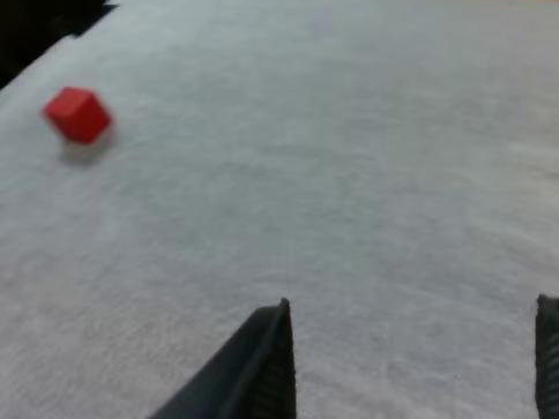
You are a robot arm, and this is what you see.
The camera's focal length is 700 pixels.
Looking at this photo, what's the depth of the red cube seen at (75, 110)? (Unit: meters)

0.678

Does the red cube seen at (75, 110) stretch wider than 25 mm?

Yes.

